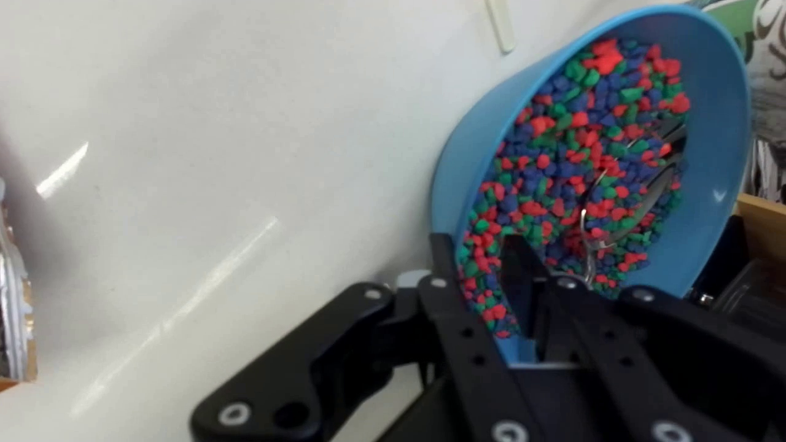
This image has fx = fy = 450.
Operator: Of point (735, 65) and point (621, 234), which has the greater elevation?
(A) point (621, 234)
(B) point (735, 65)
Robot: (B)
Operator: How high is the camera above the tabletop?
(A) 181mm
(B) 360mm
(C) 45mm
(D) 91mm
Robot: (A)
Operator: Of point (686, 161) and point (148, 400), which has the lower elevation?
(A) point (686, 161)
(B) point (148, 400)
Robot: (B)
